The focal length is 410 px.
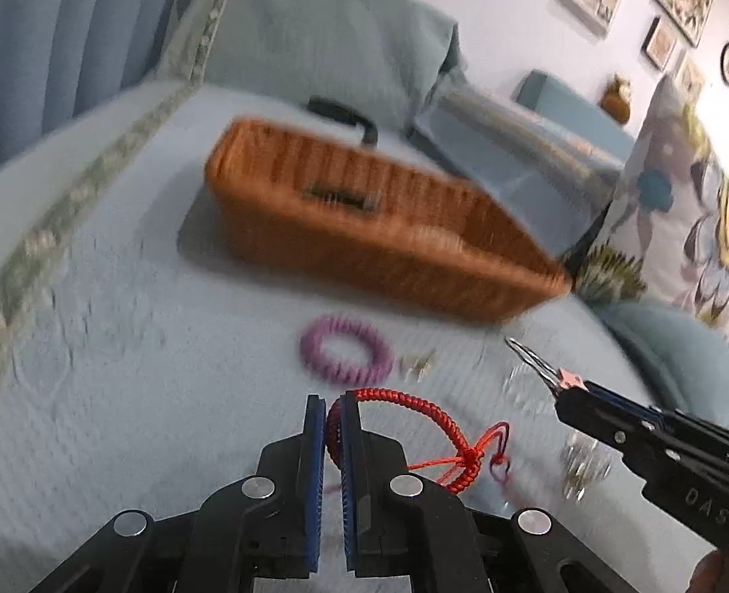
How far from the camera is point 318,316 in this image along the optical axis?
25.7cm

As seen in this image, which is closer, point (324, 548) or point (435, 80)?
point (324, 548)

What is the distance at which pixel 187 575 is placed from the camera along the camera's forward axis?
0.049 metres

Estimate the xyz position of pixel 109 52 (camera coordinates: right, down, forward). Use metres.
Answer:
(-0.484, -0.482, 0.577)

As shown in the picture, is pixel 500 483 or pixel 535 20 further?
pixel 535 20

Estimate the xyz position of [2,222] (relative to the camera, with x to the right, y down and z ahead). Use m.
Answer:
(-0.267, -0.058, 0.212)

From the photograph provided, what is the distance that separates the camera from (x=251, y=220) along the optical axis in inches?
9.16

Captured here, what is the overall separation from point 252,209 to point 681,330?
553 mm

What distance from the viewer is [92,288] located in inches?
7.87

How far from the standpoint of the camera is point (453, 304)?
309mm

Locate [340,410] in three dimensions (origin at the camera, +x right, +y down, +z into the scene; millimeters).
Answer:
(-7, 32, 113)

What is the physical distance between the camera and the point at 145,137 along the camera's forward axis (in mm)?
420

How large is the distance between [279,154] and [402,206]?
135 millimetres

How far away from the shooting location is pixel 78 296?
190 millimetres

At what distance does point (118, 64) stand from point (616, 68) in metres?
1.859

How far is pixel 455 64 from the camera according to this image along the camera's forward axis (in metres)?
1.146

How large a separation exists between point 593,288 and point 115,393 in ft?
1.934

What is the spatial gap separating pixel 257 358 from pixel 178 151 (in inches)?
12.71

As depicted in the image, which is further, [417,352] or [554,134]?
[554,134]

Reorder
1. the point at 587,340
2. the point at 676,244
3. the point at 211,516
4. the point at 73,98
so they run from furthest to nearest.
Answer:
the point at 73,98 → the point at 676,244 → the point at 587,340 → the point at 211,516

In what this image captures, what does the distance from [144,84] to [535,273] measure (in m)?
0.912

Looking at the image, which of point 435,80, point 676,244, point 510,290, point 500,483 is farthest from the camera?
point 435,80

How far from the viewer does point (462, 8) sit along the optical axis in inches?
44.66
